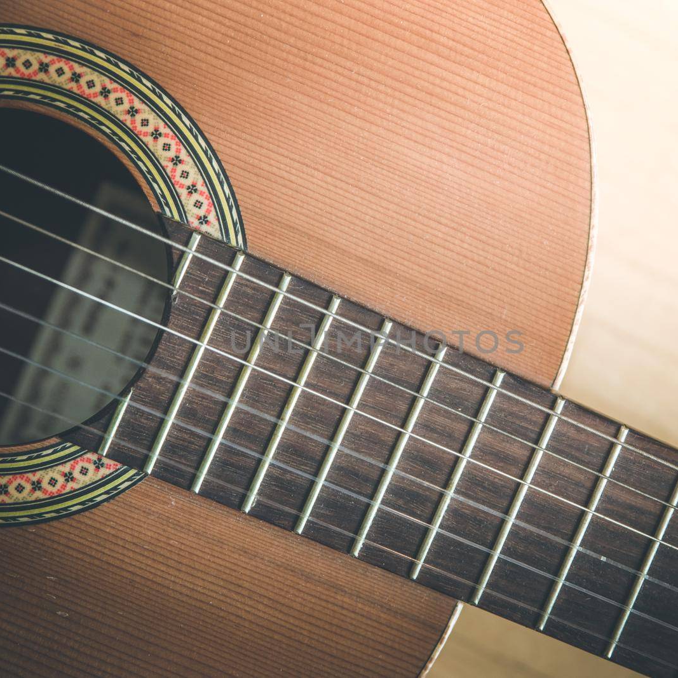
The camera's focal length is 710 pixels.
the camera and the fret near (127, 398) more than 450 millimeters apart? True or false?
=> false
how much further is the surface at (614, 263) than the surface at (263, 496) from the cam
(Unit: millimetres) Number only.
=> 32
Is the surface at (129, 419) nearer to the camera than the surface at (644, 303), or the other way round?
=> surface at (129, 419)
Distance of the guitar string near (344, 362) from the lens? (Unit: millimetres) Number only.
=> 185
